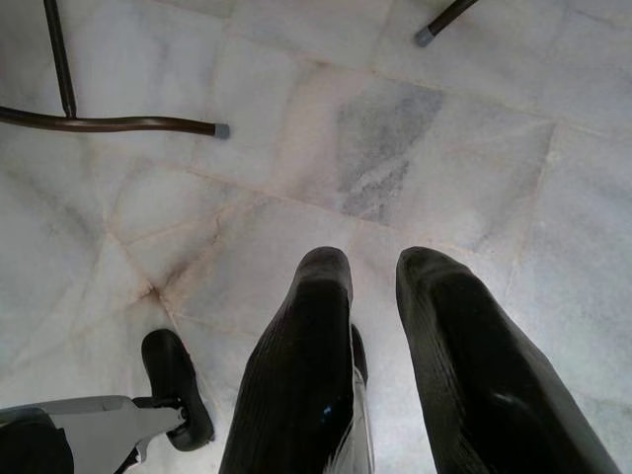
Looking through the camera, the point at 421,80 is about 0.687 meters away.
Looking through the camera, the point at 219,56 is about 0.739 meters away.
Looking through the camera, the point at 397,421 is about 0.619 meters away.
Looking through the camera, the point at 197,437 is about 0.605 meters away.
